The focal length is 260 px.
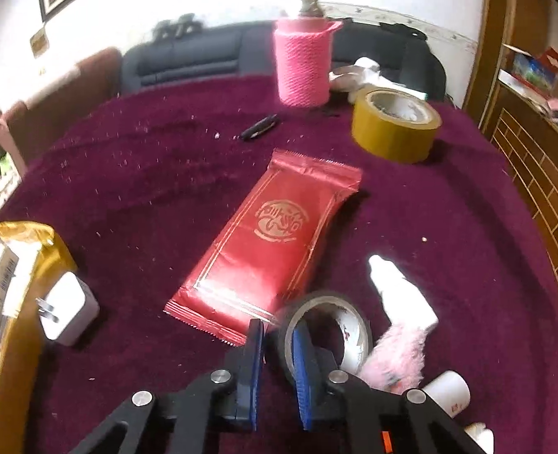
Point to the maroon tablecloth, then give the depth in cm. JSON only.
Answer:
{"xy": [154, 173], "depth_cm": 27.1}

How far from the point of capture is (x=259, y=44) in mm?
1072

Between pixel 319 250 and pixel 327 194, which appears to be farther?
pixel 327 194

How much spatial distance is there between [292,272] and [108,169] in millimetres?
302

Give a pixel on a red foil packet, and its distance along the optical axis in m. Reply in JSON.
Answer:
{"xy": [270, 239], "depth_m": 0.170}

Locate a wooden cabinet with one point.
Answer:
[549,181]

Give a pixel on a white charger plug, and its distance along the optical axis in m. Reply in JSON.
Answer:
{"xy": [70, 310], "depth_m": 0.135}

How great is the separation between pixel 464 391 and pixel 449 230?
0.150m

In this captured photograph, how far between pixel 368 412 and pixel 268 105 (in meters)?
0.398

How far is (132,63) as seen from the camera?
3.768 feet

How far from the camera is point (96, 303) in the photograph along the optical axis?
15.7 cm

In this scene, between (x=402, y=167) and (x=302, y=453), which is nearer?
(x=302, y=453)

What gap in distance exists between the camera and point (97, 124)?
434mm

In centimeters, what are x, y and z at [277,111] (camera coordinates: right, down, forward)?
(-0.1, -17.1, 35.1)

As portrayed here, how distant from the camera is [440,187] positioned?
0.240m

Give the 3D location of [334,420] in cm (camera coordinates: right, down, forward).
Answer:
(1.7, 5.7, 5.9)

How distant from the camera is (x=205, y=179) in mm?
255

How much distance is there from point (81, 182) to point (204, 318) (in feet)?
0.997

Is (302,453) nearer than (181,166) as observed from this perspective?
Yes

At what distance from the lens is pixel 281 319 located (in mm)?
123

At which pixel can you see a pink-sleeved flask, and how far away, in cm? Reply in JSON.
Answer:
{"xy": [303, 60], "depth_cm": 30.2}

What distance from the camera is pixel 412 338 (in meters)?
0.111

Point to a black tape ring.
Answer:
[328,331]
